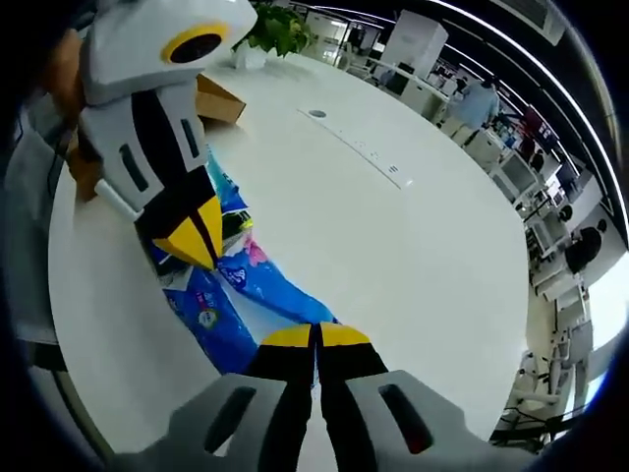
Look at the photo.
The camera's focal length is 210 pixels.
As seen in the photo, which lies farther from the camera: the pack at (233, 281) or the surface at (443, 296)?
=> the surface at (443, 296)
From where this photo was taken, how far away is the surface at (414, 70)?
=> 3349 millimetres
Please identify which of the surface at (297, 61) and the cardboard shoe box at (218, 98) is nearest the camera.
=> the cardboard shoe box at (218, 98)
the surface at (184, 353) vs the surface at (209, 102), which is further away
=> the surface at (209, 102)
How far does the surface at (378, 165) lie from the point of view of this shot?
=> 351 millimetres
Check whether the distance from the camera to the surface at (340, 224) exceeds 200 millimetres. Reply YES or NO.
=> YES
How far from the pack at (233, 281) is the cardboard shoe box at (218, 98)?
=> 269 millimetres
